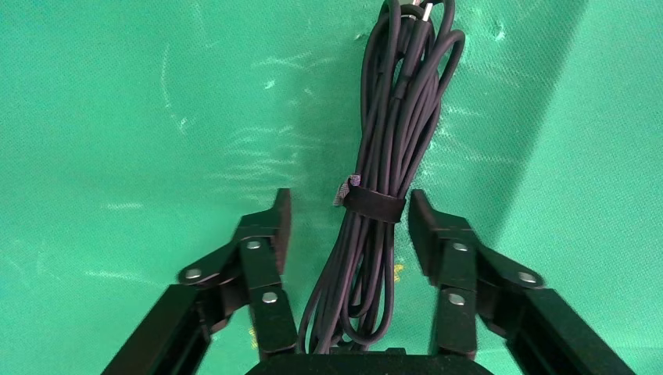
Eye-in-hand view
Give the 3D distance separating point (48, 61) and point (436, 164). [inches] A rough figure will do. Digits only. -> 8
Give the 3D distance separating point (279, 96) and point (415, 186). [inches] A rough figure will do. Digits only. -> 3
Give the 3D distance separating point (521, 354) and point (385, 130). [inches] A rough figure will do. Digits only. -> 4
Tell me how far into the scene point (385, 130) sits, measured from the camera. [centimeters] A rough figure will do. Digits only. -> 14
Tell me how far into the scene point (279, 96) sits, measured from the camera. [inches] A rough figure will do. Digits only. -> 6
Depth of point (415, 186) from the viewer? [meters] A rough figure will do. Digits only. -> 0.17
